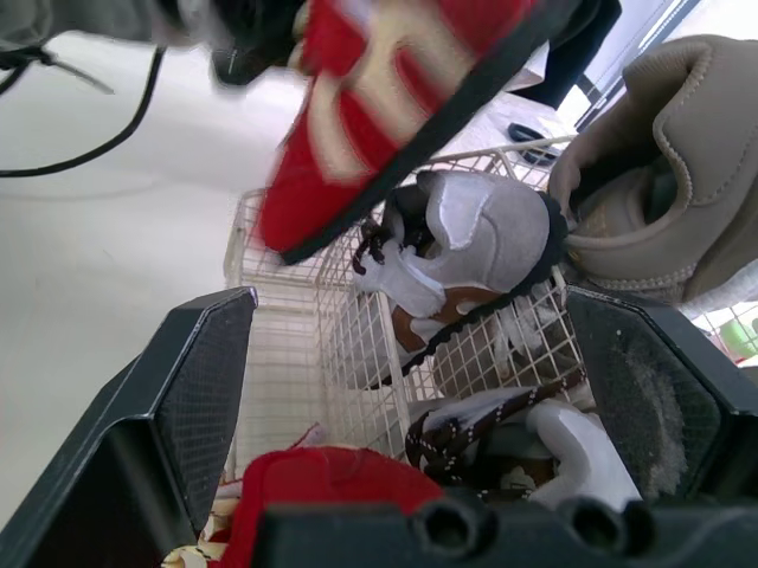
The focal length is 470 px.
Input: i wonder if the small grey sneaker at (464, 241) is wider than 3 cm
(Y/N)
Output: Y.
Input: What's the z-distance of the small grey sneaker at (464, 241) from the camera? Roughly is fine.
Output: Roughly 19 cm.
